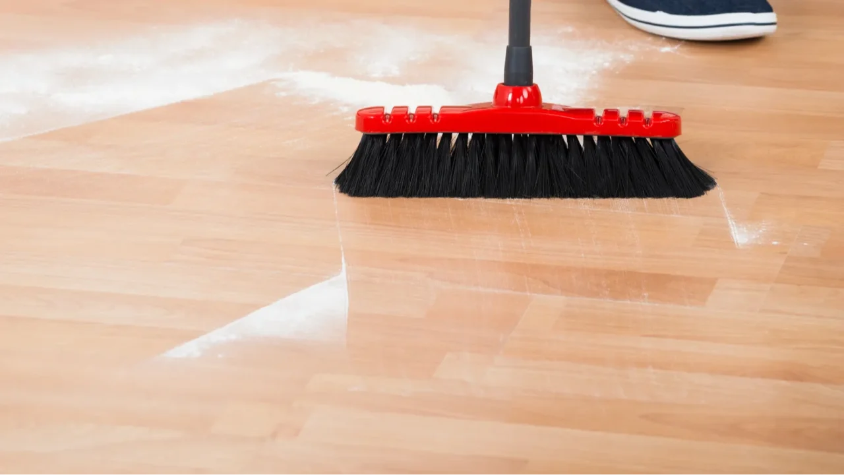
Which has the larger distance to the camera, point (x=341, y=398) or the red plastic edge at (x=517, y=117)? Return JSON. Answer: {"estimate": "red plastic edge at (x=517, y=117)"}
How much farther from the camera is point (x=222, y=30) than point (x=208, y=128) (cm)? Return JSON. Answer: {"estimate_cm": 27}
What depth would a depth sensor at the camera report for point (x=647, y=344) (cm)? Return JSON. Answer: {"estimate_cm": 120}
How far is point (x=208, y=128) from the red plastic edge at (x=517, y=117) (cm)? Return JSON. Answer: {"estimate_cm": 34}
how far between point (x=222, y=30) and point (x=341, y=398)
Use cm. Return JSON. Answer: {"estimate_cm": 78}
